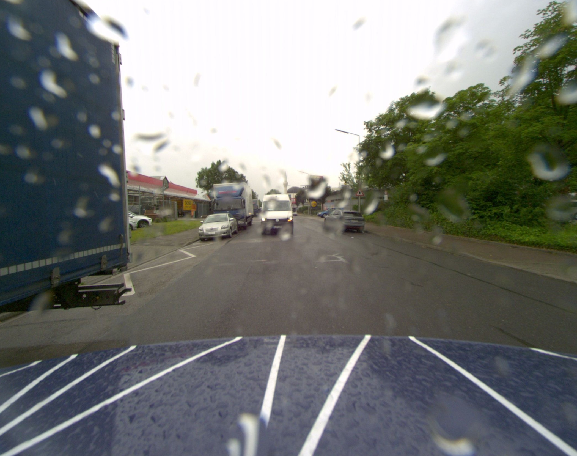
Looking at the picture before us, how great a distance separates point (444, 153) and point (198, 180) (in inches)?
1673

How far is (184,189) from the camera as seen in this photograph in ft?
258

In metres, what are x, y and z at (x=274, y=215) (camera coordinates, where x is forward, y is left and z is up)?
(15.01, 0.85, 0.79)

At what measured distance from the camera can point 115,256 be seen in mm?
2804

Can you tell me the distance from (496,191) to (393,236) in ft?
16.9

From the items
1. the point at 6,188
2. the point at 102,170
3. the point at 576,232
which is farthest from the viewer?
the point at 576,232

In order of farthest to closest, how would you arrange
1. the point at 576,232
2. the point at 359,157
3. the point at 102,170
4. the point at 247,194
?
the point at 359,157 > the point at 247,194 > the point at 576,232 > the point at 102,170

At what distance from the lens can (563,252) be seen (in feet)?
25.4

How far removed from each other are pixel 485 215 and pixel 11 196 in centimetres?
1384

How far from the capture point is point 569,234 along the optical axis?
8.58 metres

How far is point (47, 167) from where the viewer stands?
2030 mm

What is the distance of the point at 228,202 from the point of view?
1960 centimetres

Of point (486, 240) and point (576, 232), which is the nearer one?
point (576, 232)

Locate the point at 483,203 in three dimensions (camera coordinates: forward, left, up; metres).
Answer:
(11.81, -9.08, 1.16)

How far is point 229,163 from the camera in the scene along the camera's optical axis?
46566mm

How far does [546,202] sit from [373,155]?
11.5 metres

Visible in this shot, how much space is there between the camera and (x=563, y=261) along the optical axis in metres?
7.50

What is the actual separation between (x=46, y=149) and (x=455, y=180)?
15.9 metres

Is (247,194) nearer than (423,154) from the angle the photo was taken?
No

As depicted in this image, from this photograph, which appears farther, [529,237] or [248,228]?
[248,228]

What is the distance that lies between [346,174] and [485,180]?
105ft

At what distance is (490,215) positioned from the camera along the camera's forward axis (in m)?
10.8

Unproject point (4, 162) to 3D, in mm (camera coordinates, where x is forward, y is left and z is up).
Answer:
(1708, 2018, 467)
